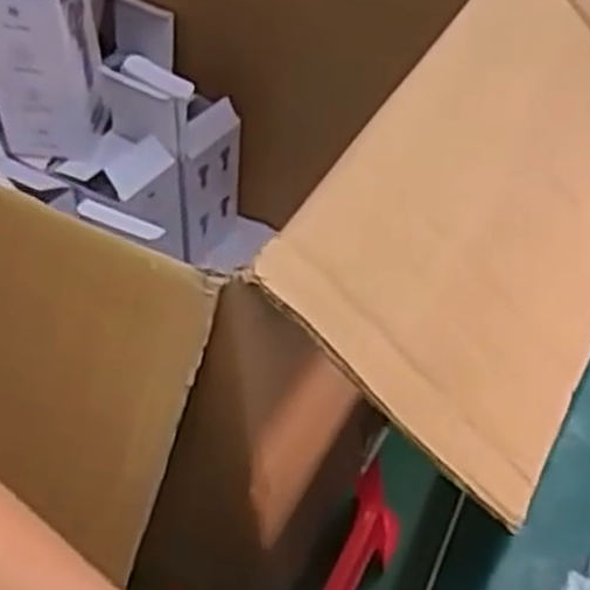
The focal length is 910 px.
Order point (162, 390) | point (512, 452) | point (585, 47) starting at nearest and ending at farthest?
point (162, 390) < point (512, 452) < point (585, 47)

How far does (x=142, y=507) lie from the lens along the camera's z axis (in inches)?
16.47

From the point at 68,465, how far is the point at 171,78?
1.390 feet

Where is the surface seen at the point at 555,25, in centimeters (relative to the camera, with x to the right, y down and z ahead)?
(16.0, -16.6, 54.1)

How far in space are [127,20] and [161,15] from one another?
0.037m

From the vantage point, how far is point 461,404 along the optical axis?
1.424 feet

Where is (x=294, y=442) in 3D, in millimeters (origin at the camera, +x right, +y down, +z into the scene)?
(0, 84, 530)

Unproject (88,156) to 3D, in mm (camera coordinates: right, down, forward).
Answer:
(-182, -123, 812)

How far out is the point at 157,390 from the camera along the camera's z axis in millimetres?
402

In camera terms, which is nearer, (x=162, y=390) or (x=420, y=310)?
(x=162, y=390)

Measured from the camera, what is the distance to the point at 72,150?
80.9 cm

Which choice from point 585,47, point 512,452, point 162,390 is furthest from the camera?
point 585,47

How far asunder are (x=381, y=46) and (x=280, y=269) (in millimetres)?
412

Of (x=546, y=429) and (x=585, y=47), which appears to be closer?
(x=546, y=429)

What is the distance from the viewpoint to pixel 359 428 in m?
0.725

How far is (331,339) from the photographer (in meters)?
0.395

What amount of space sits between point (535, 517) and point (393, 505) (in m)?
0.799

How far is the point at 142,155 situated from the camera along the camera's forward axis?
0.803m

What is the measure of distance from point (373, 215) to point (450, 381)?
8.9 centimetres

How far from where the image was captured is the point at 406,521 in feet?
4.386

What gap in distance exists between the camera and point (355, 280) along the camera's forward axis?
42.5 cm

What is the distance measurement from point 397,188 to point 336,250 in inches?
2.07
